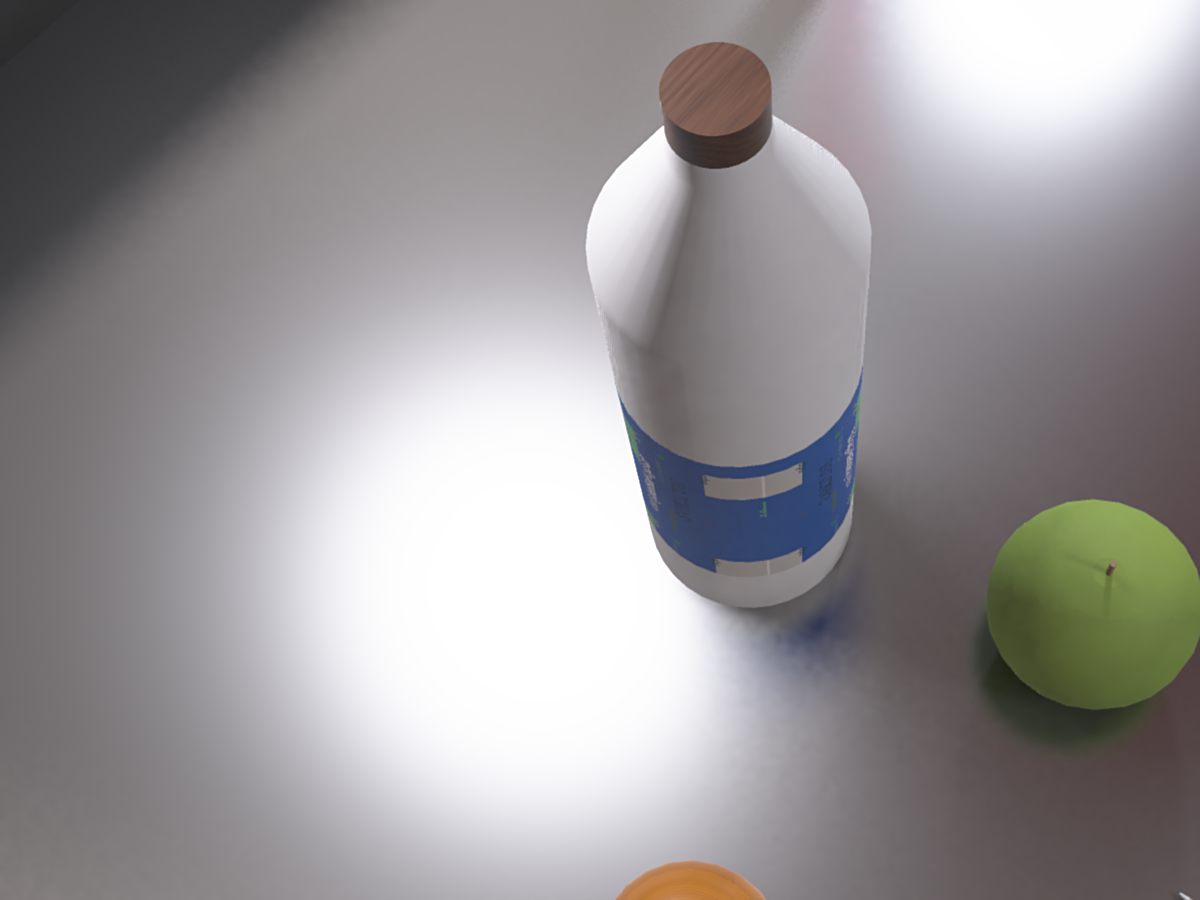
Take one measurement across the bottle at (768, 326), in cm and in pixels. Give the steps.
Actual span ≈ 8.6 cm
Endpoints: (599, 315), (864, 333)
Apparent span = √((864 - 599)² + (333 - 315)²) = 266 px
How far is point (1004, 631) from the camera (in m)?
0.646
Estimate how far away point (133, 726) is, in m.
0.722
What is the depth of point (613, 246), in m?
0.502
